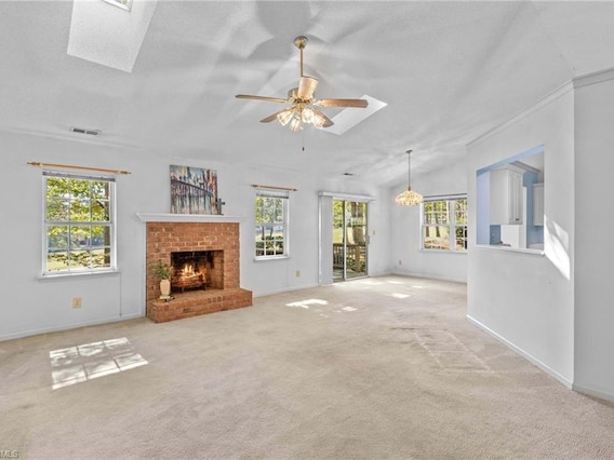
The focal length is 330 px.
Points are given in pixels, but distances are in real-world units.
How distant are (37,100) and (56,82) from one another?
494mm

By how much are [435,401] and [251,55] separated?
130 inches

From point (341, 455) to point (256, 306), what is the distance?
3.85 metres

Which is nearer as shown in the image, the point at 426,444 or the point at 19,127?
the point at 426,444

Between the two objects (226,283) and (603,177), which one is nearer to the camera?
(603,177)

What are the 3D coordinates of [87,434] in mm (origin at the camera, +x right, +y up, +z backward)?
(-1402, -1308, -2177)

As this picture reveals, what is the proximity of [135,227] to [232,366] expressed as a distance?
2.87 m

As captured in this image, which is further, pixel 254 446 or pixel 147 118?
pixel 147 118

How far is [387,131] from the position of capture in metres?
5.18

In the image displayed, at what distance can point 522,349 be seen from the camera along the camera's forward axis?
3401mm

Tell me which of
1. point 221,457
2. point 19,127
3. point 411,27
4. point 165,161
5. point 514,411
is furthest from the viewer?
point 165,161

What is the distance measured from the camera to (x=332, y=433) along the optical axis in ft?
7.03

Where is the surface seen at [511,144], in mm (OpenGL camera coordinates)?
(2304, 965, -3673)

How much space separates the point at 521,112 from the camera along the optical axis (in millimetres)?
3500

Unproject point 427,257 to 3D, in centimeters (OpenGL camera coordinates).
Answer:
(316, -72, -862)

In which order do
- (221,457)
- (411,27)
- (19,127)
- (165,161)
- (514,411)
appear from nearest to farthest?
1. (221,457)
2. (514,411)
3. (411,27)
4. (19,127)
5. (165,161)

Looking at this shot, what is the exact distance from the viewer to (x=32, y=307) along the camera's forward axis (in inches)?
166

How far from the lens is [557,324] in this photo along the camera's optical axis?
2921mm

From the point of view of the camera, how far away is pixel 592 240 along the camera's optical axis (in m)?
2.58

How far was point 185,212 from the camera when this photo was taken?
547 cm

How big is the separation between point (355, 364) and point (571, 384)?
5.92 ft

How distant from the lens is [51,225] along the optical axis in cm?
440

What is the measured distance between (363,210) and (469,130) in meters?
4.19
